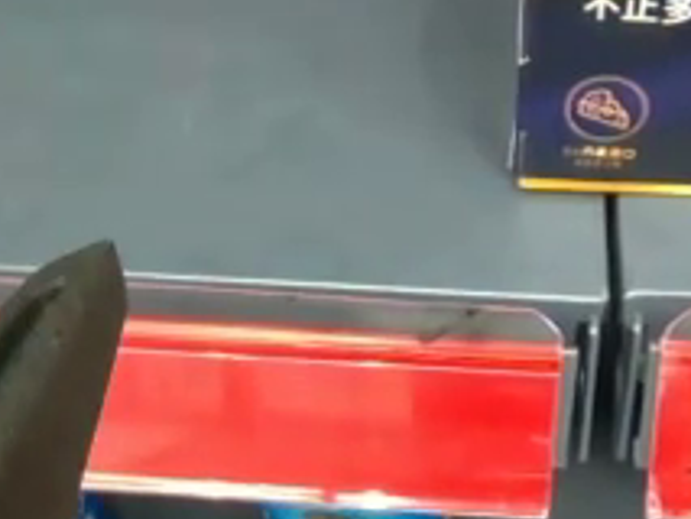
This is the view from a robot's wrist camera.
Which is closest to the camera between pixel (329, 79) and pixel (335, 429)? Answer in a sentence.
In the depth comparison of pixel (329, 79) and pixel (335, 429), the closer one is pixel (335, 429).
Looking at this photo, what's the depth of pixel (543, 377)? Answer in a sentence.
Measured from the camera, pixel (543, 377) is 210 millimeters away.
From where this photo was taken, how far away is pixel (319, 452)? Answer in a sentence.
The image puts pixel (319, 452) at a depth of 224 millimeters.
